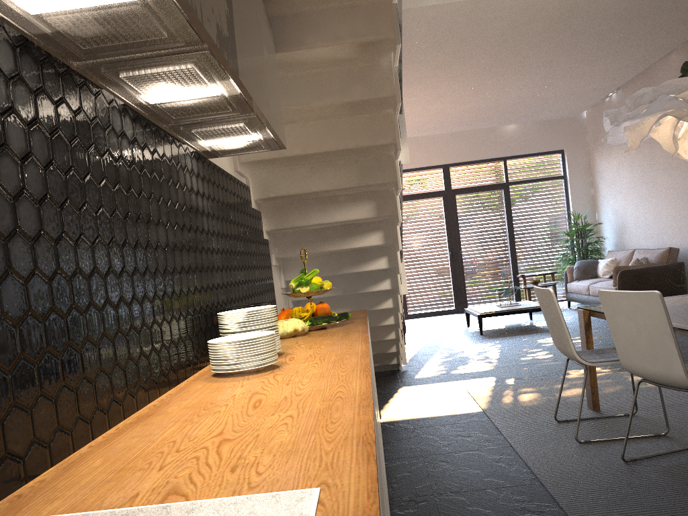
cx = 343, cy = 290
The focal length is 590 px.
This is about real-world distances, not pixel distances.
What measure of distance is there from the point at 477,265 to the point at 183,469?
11095 millimetres

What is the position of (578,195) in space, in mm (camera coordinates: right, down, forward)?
(4488, -1814, 11371)

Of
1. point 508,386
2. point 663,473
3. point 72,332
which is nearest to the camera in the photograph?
point 72,332

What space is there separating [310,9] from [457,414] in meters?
2.96

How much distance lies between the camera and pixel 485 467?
3.27 metres

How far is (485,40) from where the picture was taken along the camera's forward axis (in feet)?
21.0

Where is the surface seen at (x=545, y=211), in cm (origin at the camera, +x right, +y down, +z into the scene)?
(392, -153, 1158)

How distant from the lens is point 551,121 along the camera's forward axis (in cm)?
1132

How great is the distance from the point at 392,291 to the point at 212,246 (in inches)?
107

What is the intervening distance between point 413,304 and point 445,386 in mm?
6419

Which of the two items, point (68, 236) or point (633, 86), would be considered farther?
point (633, 86)

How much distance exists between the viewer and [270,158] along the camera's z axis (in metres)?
3.22

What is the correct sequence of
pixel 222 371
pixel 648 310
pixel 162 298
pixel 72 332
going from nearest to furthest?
pixel 72 332 → pixel 162 298 → pixel 222 371 → pixel 648 310

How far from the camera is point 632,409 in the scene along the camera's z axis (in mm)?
3051

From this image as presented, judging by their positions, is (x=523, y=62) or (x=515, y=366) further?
(x=523, y=62)

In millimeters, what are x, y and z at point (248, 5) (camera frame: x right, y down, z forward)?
(-304, -905, 1889)

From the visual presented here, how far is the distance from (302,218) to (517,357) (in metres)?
3.50

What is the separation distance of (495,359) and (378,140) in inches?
152

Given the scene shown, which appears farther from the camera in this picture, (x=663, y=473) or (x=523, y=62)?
(x=523, y=62)

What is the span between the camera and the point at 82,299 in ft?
4.20

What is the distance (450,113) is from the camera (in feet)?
31.5

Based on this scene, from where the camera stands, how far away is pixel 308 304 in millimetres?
2988

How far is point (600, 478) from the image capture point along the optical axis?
2913 millimetres
